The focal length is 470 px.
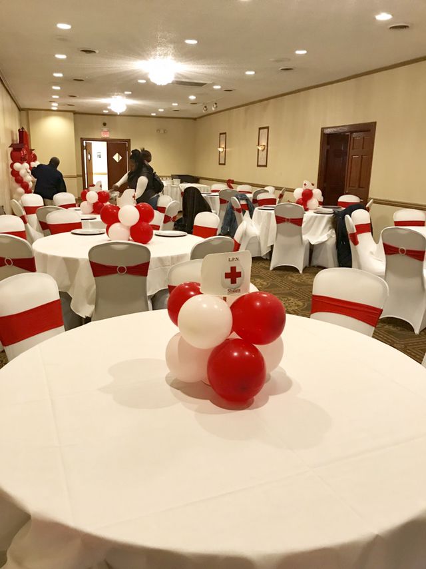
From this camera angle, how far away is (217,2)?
4.97 m

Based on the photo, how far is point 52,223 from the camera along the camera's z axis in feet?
16.6

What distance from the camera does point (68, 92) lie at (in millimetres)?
11469

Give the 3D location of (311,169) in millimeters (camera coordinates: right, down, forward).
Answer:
(2152, -2500, 10250)

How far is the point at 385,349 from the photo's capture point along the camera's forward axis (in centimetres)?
186

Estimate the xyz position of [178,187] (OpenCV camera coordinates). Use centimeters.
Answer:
(-93, -262, 1273)

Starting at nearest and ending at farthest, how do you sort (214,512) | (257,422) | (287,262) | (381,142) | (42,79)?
(214,512) → (257,422) → (287,262) → (381,142) → (42,79)

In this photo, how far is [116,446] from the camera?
1.22m

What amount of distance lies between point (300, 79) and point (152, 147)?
9031 millimetres

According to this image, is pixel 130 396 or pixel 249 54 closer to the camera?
pixel 130 396

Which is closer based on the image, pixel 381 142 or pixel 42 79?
pixel 381 142

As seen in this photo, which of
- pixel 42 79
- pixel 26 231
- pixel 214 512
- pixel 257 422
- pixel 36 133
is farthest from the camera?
pixel 36 133

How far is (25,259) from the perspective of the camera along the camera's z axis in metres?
3.57

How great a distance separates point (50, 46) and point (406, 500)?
7.74 meters

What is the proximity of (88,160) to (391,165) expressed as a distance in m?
12.3

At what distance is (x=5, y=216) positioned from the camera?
4520mm

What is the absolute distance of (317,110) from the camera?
9.85 m

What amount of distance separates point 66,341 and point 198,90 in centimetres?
1010

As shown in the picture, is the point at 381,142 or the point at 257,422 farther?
the point at 381,142

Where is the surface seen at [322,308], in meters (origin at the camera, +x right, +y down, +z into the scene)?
(0.59, 0.13, 2.54)

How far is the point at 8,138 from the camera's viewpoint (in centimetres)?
1077

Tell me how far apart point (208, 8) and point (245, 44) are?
5.29 ft

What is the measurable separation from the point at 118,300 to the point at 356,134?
7156 millimetres
